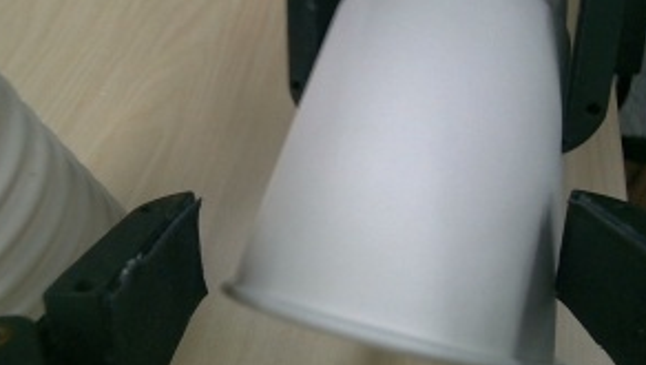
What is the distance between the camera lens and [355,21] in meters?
0.12

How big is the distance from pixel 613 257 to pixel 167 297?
0.07 meters

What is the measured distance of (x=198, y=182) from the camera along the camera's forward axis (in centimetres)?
23.9

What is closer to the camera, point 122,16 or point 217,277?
point 217,277

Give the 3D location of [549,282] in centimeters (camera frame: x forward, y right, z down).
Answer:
(8.1, 3.9, 1.7)

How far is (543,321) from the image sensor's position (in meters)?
0.08

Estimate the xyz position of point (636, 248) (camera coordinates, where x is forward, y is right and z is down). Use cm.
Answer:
(6.3, 4.2, 0.9)

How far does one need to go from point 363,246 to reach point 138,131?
0.20m

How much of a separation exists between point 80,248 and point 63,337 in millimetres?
108

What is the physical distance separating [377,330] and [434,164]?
0.108ft

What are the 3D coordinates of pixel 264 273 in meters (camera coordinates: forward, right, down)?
(0.097, -0.012, 0.018)

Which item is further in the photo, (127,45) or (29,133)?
(127,45)

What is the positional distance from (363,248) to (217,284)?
0.446ft

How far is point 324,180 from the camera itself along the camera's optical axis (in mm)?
98

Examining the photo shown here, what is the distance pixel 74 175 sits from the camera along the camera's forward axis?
160mm

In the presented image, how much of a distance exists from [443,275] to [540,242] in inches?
0.71

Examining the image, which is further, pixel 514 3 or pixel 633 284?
pixel 514 3

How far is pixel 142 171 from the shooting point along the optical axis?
247 mm

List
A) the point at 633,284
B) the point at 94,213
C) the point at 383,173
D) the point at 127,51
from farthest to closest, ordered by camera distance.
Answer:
the point at 127,51, the point at 94,213, the point at 383,173, the point at 633,284

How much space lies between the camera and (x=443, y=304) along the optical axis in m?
0.09

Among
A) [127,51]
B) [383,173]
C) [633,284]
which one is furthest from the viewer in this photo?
[127,51]

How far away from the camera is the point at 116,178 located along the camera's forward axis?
246 millimetres

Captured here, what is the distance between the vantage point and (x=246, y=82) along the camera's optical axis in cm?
27.2
